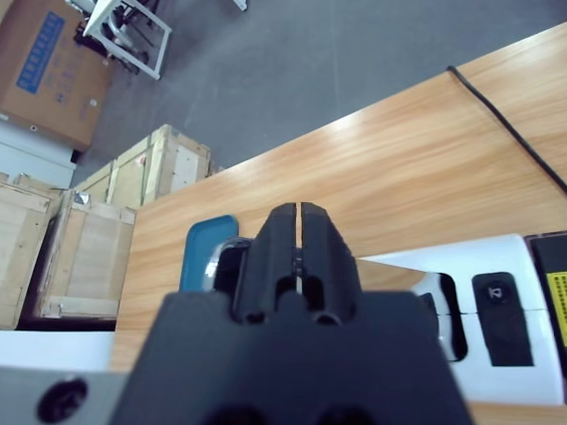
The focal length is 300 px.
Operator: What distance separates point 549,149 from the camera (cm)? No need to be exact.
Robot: 34
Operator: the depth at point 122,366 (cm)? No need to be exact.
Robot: 73
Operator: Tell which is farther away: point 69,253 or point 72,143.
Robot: point 72,143
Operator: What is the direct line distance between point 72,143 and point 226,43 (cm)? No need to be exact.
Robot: 284
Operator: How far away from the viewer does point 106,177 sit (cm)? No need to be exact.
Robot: 211
